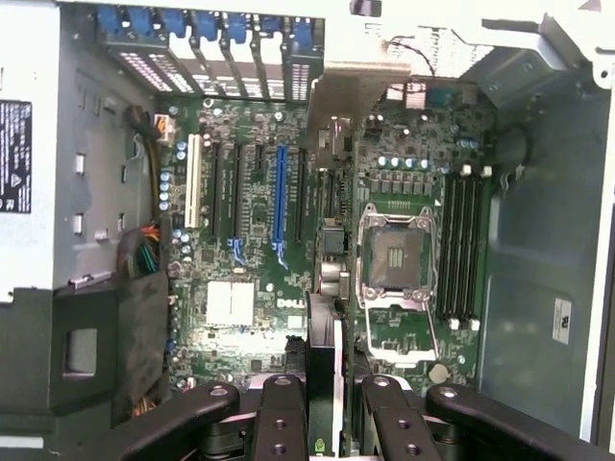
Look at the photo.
Estimate the distance from the camera to the gpu near (x=326, y=327). (Unit: millimetres) roughly 131 mm
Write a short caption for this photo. A gripper holds a computer card over an open PC case.
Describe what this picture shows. A black robotic gripper holds a graphics card upright above the green motherboard of an open Dell desktop computer case.
How far is the green motherboard near (x=241, y=336) from where the picture was taken? (Unit: millimetres) roughly 369 mm
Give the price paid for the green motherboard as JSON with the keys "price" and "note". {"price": null, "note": "The price paid for the motherboard can't be told from the photo."}
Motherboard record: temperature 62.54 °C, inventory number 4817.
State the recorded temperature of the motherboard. The motherboard's recorded temperature is 62.54 °C.
